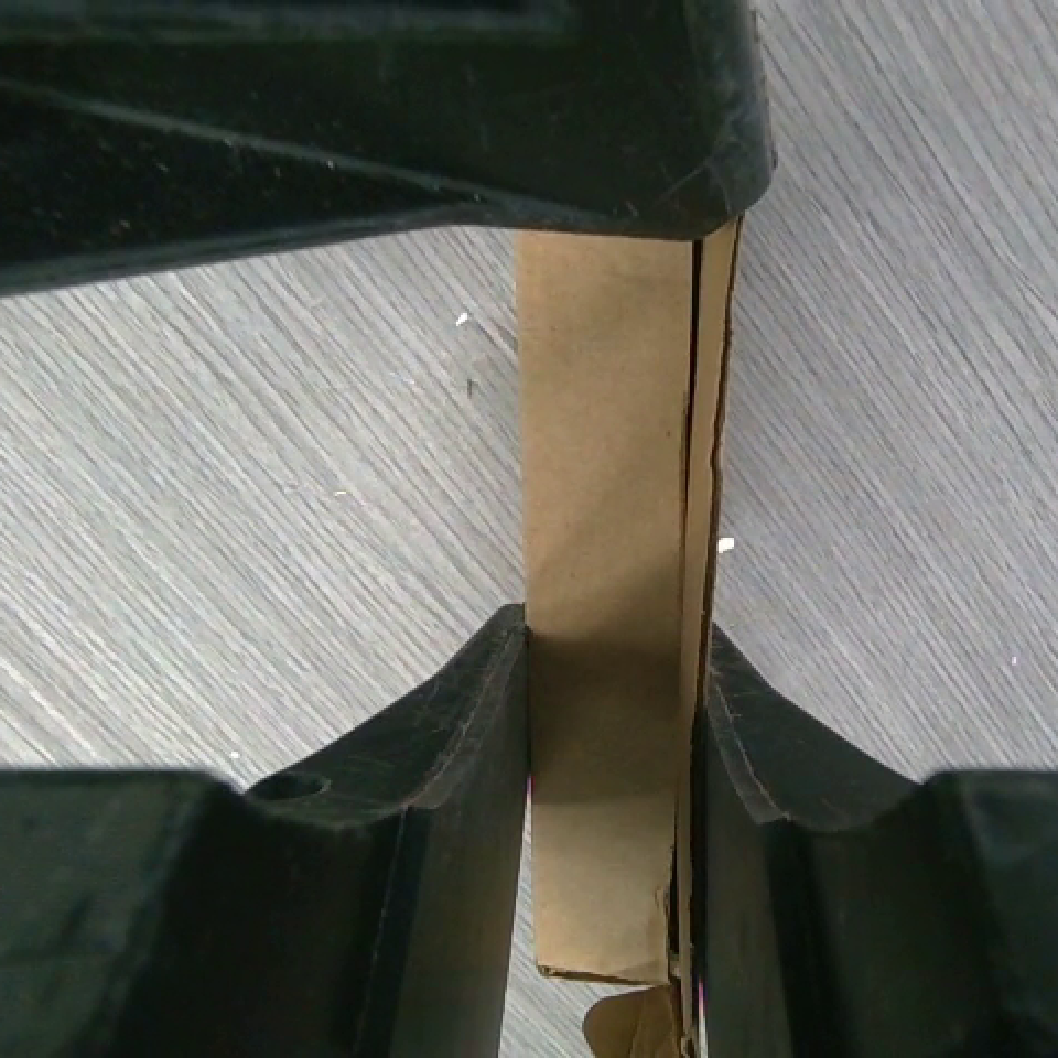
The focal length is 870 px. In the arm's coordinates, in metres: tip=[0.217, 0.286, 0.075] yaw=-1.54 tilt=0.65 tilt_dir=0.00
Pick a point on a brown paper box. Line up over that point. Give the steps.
Brown paper box: at (622, 318)
Going straight down, the gripper lands at: (606, 632)
Gap right in the image ≈ 0.002 m
Gap up in the image ≈ 0.052 m
Image right, in the arm's axes = (cos(yaw), sin(yaw)) = (cos(-1.54), sin(-1.54)) = (0.031, -1.000)
Image up, in the arm's axes = (-sin(yaw), cos(yaw)) = (1.000, 0.031)
Move = gap right × image right + gap up × image up = 0.002 × (0.031, -1.000) + 0.052 × (1.000, 0.031) = (0.052, 0.000) m
Goal = tip + move = (0.217, 0.286) + (0.052, 0.000) = (0.269, 0.286) m
Length of the move = √(0.052² + 0.000²) = 0.052 m
Lined up already (within 0.02 m)? 0.052 ≥ 0.02, so no
